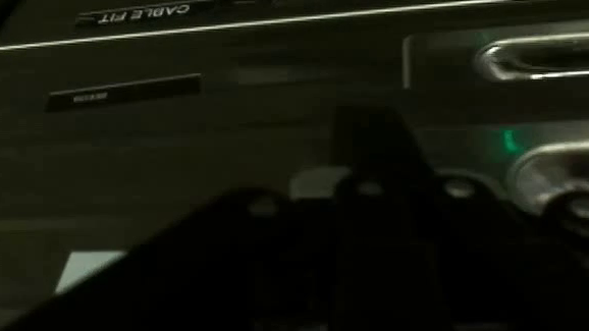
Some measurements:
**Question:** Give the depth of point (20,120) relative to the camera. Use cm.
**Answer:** 27.5 centimeters from the camera.

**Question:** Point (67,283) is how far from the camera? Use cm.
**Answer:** Looks like 20.8 centimeters.

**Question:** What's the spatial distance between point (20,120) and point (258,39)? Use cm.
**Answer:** Looks like 9.7 centimeters.

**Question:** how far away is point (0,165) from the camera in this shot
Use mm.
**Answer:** Roughly 255 millimeters.

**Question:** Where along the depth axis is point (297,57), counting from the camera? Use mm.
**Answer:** I'd say 279 millimeters.

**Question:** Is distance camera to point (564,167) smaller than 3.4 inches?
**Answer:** No.

